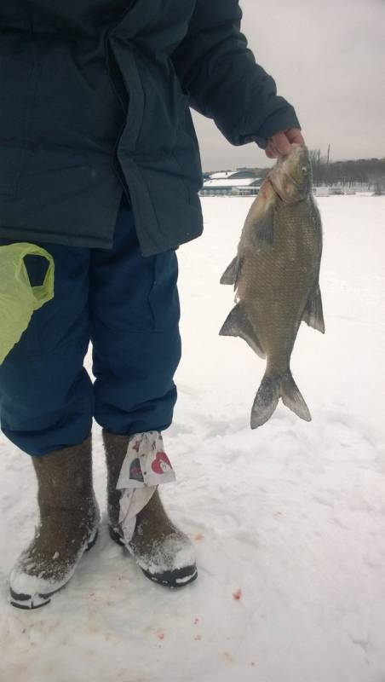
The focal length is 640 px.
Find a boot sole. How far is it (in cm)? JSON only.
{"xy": [45, 597], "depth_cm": 113.5}
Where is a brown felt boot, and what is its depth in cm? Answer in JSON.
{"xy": [58, 525], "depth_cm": 120.3}
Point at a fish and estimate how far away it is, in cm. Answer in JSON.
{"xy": [278, 279], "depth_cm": 119.8}
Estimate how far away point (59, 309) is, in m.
1.11
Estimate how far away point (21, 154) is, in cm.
100.7
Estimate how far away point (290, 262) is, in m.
1.19
